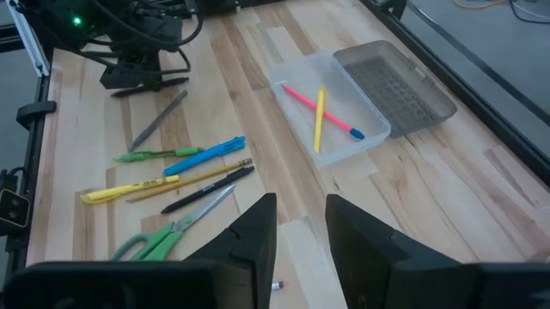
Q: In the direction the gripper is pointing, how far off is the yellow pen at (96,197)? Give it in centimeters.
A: 25.2 centimeters ahead.
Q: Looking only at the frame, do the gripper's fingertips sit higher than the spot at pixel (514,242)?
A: Yes.
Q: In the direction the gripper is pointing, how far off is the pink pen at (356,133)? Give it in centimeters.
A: 34.2 centimeters ahead.
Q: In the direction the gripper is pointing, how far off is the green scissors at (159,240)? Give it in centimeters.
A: 20.5 centimeters ahead.
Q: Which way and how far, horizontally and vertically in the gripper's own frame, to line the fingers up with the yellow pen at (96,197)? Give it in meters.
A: To line the gripper up with the yellow pen at (96,197) in its own frame, it should move 0.264 meters left and 0.139 meters down.
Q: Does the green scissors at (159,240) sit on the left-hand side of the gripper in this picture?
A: Yes
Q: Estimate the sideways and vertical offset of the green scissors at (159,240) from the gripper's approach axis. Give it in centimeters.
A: Move the gripper 16.1 centimeters left and 17.5 centimeters down.
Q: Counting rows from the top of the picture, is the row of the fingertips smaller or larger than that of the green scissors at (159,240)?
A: The row number is smaller for the fingertips.
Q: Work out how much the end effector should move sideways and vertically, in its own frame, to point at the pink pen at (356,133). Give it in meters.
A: The in-plane displacement from the gripper axis to the pink pen at (356,133) amounts to 0.121 meters right and 0.069 meters down.
